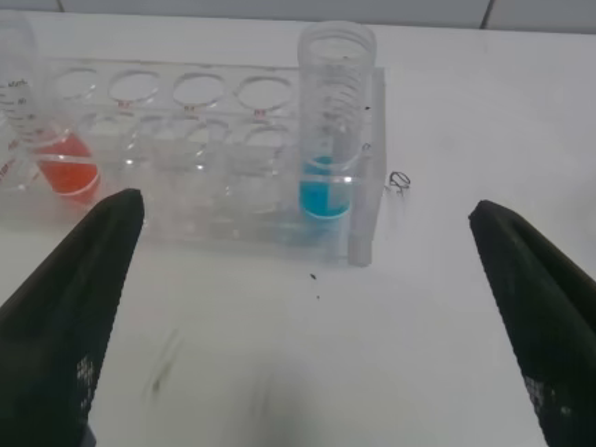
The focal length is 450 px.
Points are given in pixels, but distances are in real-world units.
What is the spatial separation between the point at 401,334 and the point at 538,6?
1.048 ft

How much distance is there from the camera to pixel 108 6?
0.412 m

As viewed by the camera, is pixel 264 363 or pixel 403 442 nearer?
pixel 403 442

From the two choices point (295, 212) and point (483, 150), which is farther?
point (483, 150)

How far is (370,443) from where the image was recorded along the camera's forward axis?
20.0 centimetres

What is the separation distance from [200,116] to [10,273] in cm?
15.0

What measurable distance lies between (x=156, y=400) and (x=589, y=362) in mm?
186

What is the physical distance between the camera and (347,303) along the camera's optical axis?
24.1cm

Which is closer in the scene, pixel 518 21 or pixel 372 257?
pixel 372 257

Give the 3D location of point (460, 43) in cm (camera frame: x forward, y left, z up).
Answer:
(39.3, -13.8, 15.4)

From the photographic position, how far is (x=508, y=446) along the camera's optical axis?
20.1cm

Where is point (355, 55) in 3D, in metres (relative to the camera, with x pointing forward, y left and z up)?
(0.180, -0.023, 0.067)

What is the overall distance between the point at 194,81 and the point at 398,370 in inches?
7.27

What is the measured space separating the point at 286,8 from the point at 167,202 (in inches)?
9.17

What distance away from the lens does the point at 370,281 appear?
0.250 m

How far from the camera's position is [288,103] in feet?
0.749

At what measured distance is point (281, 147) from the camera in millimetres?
220

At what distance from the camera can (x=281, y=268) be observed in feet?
0.833

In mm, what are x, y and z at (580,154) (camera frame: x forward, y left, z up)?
(312, -190, 46)

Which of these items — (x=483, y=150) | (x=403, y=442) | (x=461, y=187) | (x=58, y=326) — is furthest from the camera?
(x=483, y=150)

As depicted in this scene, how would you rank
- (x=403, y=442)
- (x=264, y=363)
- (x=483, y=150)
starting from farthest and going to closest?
(x=483, y=150) > (x=264, y=363) > (x=403, y=442)

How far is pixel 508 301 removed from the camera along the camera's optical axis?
0.341 ft

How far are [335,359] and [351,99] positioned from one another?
0.407 feet
